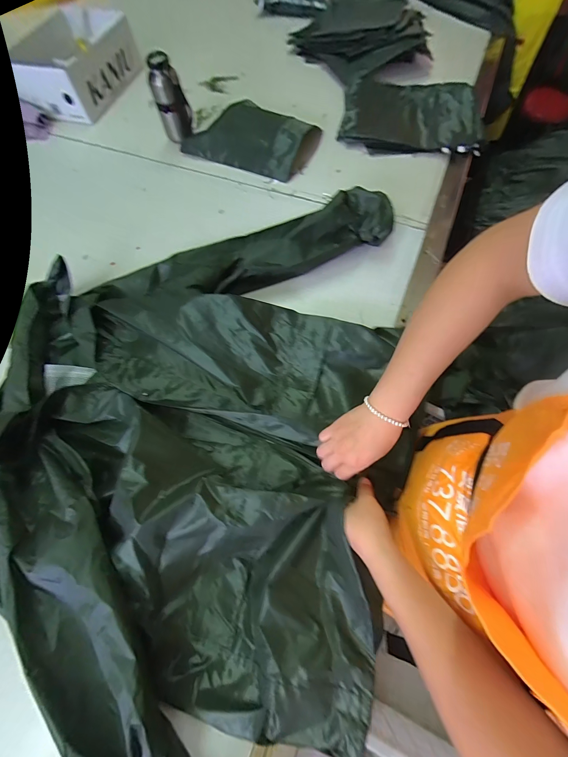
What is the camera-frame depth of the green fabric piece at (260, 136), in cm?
78.0
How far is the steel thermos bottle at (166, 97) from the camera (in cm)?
75.7
